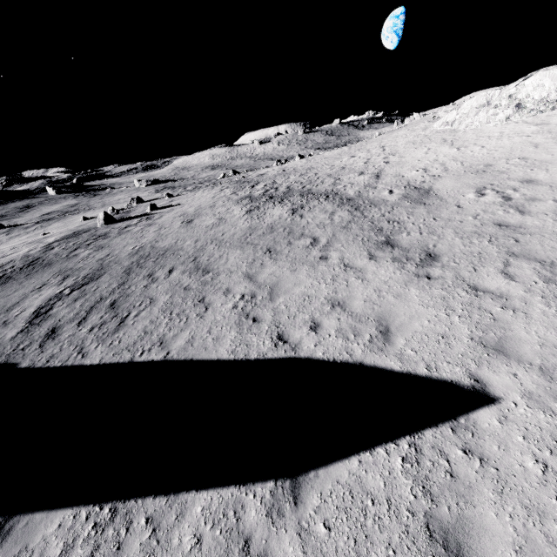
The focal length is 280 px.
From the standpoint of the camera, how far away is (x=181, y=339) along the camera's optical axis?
29.8 ft

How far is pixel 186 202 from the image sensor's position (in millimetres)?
28312

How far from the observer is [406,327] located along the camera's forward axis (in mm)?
7570

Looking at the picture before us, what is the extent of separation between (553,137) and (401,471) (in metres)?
19.9

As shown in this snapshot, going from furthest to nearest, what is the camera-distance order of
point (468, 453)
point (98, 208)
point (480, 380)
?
point (98, 208)
point (480, 380)
point (468, 453)

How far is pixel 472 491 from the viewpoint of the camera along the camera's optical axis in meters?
4.45

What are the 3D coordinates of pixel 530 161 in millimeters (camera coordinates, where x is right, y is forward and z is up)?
(12496, 13812, 5806)

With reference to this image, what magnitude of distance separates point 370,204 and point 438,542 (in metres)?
14.0

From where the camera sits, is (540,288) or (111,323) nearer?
(540,288)

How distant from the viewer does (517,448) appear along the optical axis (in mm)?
4777

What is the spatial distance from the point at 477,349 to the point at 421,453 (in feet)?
9.65

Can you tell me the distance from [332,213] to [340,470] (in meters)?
12.8

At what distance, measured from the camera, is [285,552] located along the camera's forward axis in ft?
14.3

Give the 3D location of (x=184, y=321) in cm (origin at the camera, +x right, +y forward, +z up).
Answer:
(-334, 986, -153)

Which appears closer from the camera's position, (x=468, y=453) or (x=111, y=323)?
(x=468, y=453)

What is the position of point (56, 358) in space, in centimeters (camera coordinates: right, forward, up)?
(-753, 943, -270)

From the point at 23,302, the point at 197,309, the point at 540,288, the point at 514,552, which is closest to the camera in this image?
the point at 514,552

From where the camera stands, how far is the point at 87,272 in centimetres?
1484

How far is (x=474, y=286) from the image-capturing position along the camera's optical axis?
26.8 feet

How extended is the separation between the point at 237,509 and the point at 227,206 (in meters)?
20.1

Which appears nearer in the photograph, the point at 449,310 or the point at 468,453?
the point at 468,453

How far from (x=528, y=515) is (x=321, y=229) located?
11759 mm

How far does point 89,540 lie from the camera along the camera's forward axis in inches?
198
